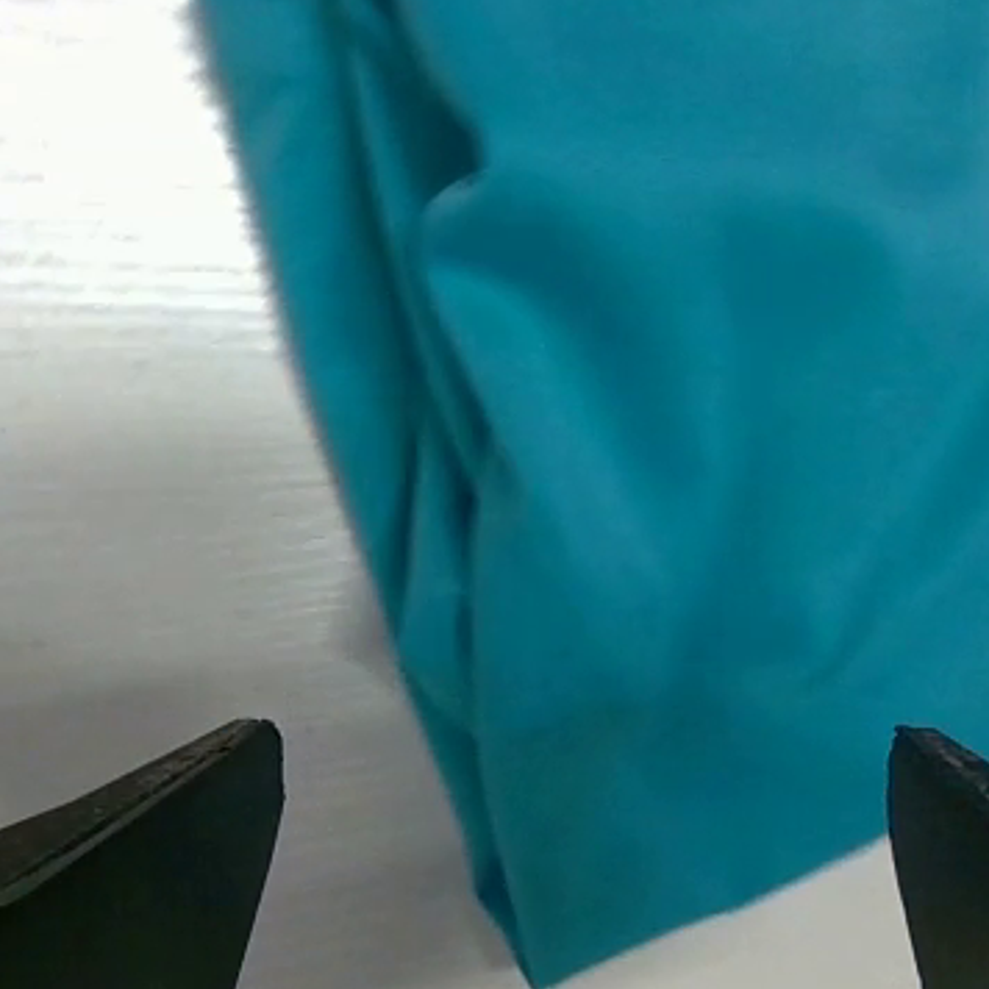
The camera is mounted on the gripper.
Compute the distance along the gripper's forward axis from the finger tips to the cloth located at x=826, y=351. Reply in plain English.

Projected onto the approach axis, the distance from the fingertips to the cloth comes to 88 mm.

Should the end effector go left or right so it's aligned with the cloth? Reply in plain English.

In this image, the cloth sits on the gripper's right.

